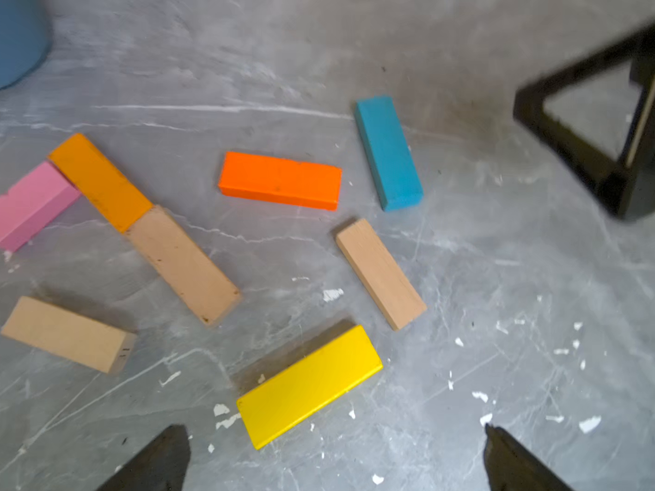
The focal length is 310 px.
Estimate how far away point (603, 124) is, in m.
0.270
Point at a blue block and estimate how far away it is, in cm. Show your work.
Position in the image: (392, 166)
Edges: (372, 98), (404, 207)
Size in pixels = sqrt((404 - 372)^2 + (207 - 98)^2) = 114 px
Real size: about 9.0 cm
Depth = focal length * real size / size in pixels = 310 * 9.0 / 114 = 24.5 cm
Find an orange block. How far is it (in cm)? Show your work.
Position in the image: (256, 178)
Edges: (221, 172), (339, 189)
Size in pixels = sqrt((339 - 221)^2 + (189 - 172)^2) = 119 px
Real size: about 8.8 cm
Depth = focal length * real size / size in pixels = 310 * 8.8 / 119 = 22.9 cm
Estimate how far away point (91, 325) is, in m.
0.197
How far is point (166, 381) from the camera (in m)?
0.203
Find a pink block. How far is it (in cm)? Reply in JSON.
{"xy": [16, 216], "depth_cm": 21.4}
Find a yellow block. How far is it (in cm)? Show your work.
Position in the image: (275, 407)
Edges: (245, 426), (373, 346)
Size in pixels = sqrt((373 - 245)^2 + (426 - 346)^2) = 151 px
Real size: about 9.0 cm
Depth = focal length * real size / size in pixels = 310 * 9.0 / 151 = 18.5 cm
